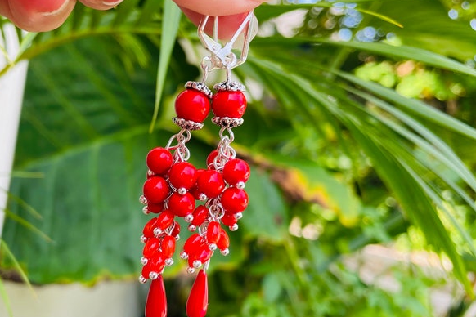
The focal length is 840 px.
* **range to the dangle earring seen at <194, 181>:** 7.5 in
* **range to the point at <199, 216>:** 7.7 in
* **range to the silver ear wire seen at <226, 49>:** 7.7 in
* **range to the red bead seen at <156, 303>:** 7.6 in
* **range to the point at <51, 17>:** 7.2 in
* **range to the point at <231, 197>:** 7.5 in
